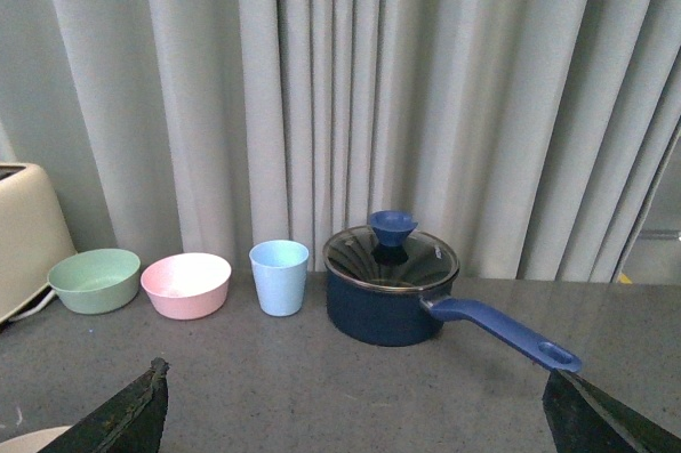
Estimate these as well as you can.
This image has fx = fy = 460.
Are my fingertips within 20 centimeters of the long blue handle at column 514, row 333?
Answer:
Nope
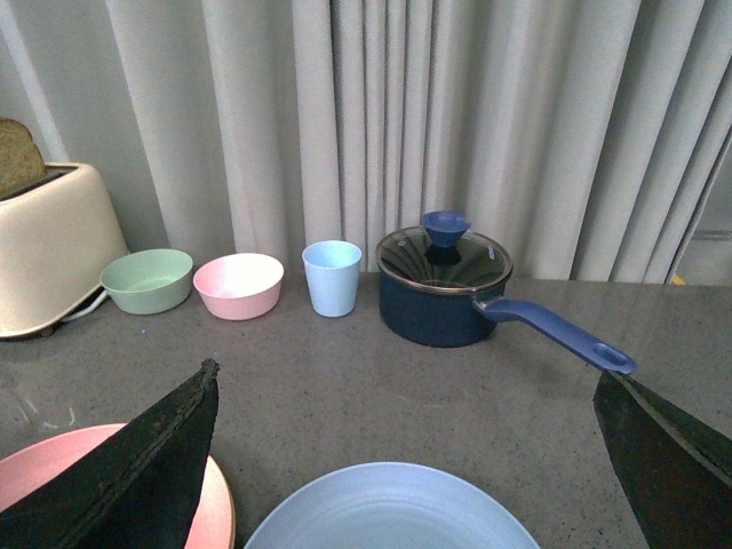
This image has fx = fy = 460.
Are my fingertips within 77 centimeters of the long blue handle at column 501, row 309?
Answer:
Yep
